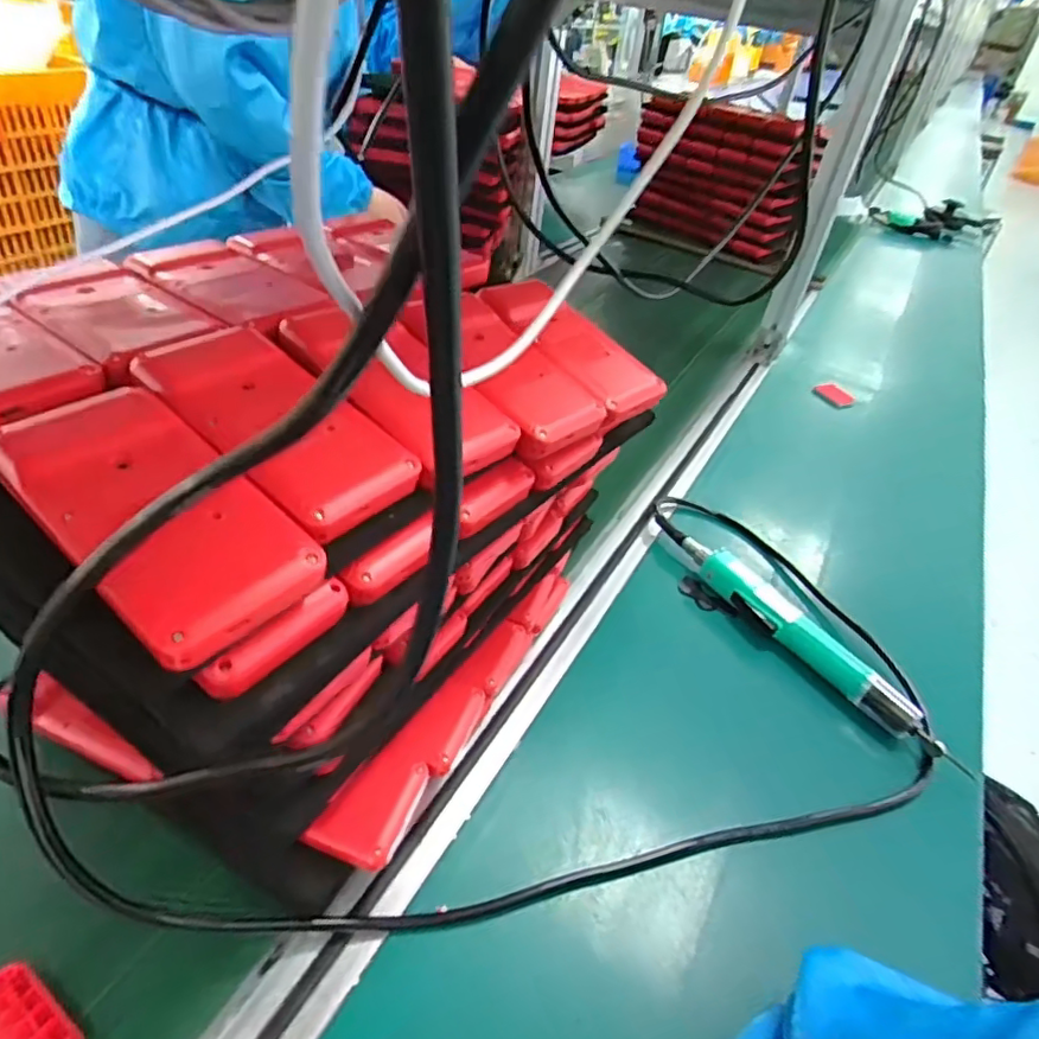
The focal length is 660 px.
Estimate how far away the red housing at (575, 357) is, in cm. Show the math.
Endpoints: (513, 284), (641, 414)
Real size ~ 11.0 cm
Size in the image = sqrt((641 - 513)**2 + (414 - 284)**2) = 182 px
Depth = focal length * real size / size in the image = 660 * 11.0 / 182 = 39.9 cm
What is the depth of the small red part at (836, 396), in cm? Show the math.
Endpoints: (816, 385), (852, 406)
Real size ~ 6.1 cm
Size in the image = sqrt((852 - 816)**2 + (406 - 385)**2) = 42 px
Depth = focal length * real size / size in the image = 660 * 6.1 / 42 = 95.9 cm
